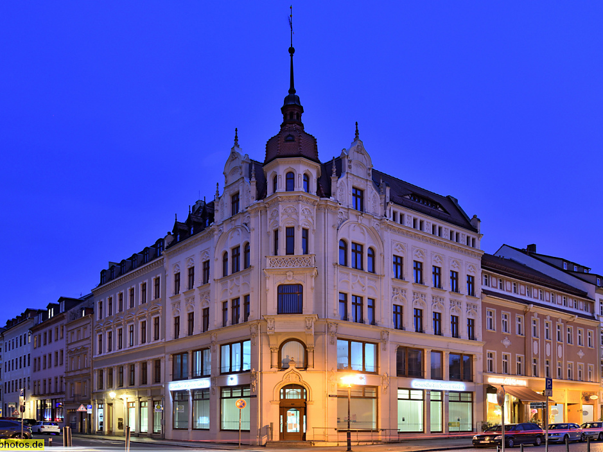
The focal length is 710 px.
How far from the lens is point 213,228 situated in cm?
4990

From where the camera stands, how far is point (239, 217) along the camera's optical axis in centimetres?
4709

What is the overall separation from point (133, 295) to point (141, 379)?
7.85m

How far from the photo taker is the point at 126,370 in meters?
61.3

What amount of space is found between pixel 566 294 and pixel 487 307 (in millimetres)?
14754

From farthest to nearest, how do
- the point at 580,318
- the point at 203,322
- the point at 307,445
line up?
the point at 580,318
the point at 203,322
the point at 307,445

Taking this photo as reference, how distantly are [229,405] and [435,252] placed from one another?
60.3 ft

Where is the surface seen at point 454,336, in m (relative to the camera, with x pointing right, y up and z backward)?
(11.32, -8.17, -52.51)

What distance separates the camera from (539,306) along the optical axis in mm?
61259

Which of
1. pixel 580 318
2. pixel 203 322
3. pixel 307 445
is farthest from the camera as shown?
pixel 580 318

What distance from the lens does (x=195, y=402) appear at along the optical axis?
49.9 metres

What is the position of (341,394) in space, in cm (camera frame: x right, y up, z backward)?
(245, -1021, -4309)

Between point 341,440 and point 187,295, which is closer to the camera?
point 341,440

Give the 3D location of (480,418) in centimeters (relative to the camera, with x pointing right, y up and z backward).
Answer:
(1318, -1424, -5254)

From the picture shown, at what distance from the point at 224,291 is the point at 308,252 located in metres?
7.62

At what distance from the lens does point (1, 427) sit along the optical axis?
4193 centimetres

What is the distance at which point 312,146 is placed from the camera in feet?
151

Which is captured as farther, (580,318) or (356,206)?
(580,318)

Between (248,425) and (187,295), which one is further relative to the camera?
(187,295)

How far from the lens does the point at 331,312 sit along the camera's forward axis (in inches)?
1706

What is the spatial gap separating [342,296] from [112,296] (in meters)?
30.6

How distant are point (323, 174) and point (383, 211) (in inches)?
190

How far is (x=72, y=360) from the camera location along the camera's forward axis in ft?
246
